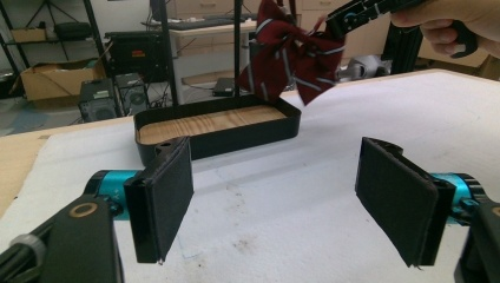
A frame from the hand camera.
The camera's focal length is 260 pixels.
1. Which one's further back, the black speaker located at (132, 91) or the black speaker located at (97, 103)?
the black speaker located at (132, 91)
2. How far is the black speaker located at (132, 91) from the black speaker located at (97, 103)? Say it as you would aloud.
two hundred eighty-four millimetres
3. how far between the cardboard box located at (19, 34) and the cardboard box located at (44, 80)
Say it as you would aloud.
six hundred eighty-nine millimetres
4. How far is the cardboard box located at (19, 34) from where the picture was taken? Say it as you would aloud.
two thousand three hundred thirty-five millimetres
